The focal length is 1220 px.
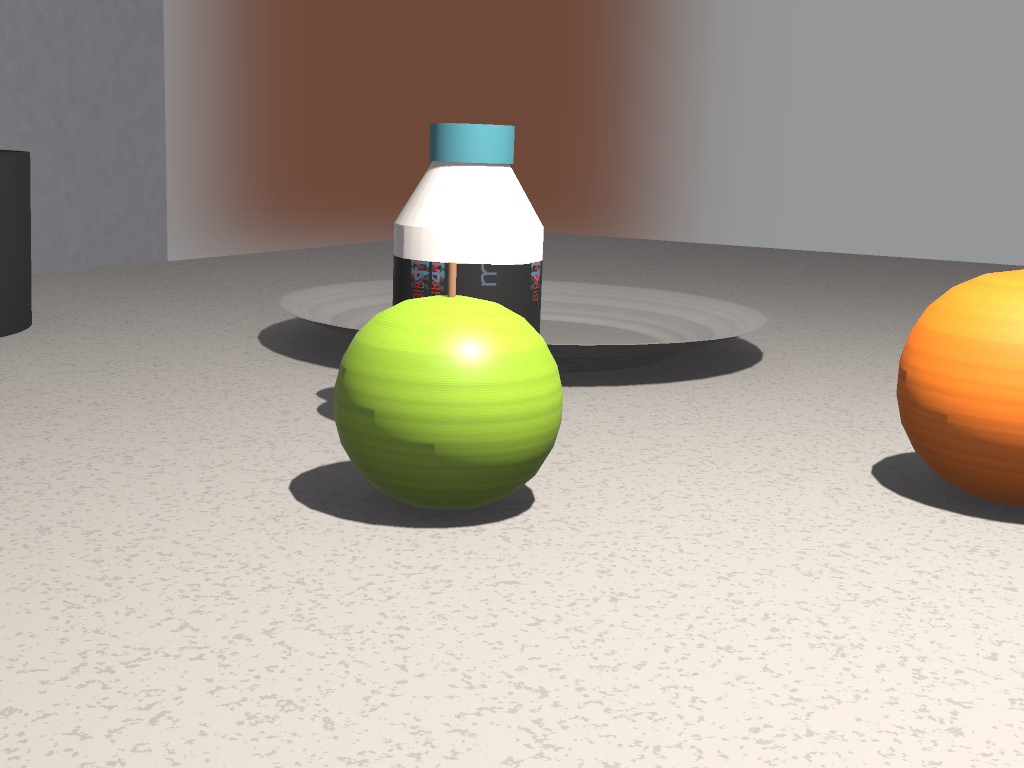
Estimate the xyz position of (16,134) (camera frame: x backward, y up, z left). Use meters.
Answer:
(-5.055, 1.030, 2.046)

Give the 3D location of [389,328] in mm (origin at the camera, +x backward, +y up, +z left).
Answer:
(-347, 16, 35)

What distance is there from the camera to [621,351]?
0.564 metres

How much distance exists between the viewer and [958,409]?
1.212 ft

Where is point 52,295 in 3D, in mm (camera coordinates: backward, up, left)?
(-809, 58, 304)

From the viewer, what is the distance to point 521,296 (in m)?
0.424

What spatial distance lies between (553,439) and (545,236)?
117.1 cm

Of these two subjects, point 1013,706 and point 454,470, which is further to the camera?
point 454,470

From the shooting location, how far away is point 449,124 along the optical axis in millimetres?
418

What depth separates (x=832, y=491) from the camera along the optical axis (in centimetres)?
40.3

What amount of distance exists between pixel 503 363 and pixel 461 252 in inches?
3.26

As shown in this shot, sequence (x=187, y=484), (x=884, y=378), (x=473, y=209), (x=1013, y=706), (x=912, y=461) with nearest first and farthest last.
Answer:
(x=1013, y=706), (x=187, y=484), (x=473, y=209), (x=912, y=461), (x=884, y=378)

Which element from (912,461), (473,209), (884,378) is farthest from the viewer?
(884,378)

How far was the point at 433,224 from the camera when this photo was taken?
1.358 feet

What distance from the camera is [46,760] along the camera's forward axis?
21.2 centimetres

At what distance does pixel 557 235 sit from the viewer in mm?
1538

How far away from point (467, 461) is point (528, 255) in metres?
0.109

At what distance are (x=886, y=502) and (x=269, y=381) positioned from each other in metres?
0.281

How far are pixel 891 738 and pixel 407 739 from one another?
0.300ft

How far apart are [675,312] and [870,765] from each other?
0.522 m

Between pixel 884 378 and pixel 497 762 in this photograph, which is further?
pixel 884 378

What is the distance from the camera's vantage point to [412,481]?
34.4 centimetres
